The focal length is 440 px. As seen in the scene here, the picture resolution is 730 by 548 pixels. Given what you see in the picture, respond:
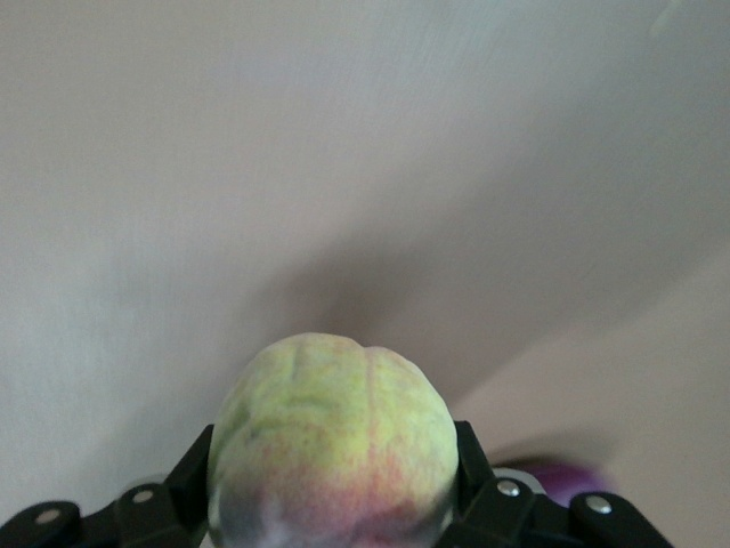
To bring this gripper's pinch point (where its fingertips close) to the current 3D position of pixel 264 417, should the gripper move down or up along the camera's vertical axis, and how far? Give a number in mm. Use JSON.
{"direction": "up", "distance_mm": 22}

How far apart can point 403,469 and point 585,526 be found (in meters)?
0.042

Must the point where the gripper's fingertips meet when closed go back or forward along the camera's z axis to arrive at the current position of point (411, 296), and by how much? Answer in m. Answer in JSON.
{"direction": "forward", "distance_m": 0.032}

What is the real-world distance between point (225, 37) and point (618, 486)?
27.8 cm

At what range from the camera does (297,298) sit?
0.634 ft

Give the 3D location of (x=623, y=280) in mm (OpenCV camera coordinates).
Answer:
(117, 2, 200)

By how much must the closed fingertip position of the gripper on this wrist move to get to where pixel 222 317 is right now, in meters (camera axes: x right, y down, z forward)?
(-0.053, -0.041, 0.029)

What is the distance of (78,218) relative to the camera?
18.0cm

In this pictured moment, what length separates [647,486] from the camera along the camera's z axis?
0.739 ft

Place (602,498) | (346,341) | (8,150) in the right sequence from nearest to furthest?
(602,498)
(346,341)
(8,150)

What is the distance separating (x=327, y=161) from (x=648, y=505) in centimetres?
23.7

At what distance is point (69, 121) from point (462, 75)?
0.157 m

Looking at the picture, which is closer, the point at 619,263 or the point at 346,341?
the point at 346,341

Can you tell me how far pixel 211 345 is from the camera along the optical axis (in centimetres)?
19.5

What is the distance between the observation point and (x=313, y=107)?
0.177 metres

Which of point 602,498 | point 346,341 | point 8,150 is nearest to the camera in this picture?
point 602,498

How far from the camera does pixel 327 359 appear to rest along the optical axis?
5.14 inches

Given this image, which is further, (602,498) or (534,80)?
(534,80)

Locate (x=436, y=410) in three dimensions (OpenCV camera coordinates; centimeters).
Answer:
(2.0, 3.9, 12.7)

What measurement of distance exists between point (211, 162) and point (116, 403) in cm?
11.7

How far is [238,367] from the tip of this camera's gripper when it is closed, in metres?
0.061

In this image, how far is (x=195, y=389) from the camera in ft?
0.654

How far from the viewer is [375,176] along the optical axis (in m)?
0.184

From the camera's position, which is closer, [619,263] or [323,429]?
[323,429]

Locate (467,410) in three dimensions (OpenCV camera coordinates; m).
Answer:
(0.047, 0.064, 0.210)

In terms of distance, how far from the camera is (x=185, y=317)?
0.192 meters

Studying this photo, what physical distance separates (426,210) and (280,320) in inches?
3.13
